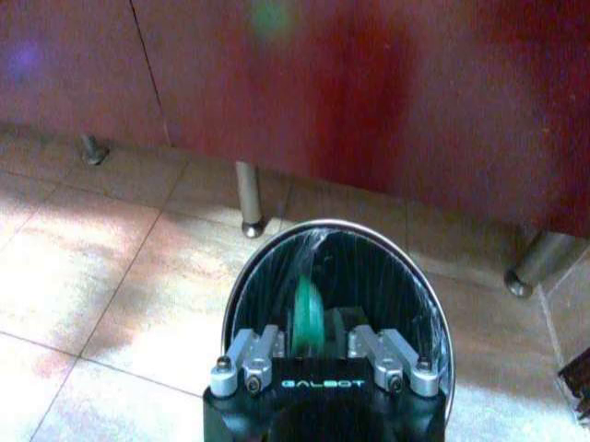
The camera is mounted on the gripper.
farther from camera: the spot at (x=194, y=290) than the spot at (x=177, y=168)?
No
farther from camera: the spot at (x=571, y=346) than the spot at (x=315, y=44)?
Yes
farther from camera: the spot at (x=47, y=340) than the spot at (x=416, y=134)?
Yes
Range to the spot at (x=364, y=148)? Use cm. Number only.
49.5
